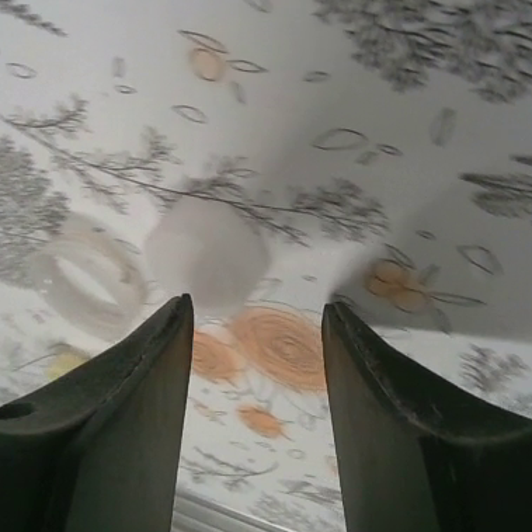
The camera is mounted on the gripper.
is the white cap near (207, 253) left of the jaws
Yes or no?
Yes.

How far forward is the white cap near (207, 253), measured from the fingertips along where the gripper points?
1.7 cm.

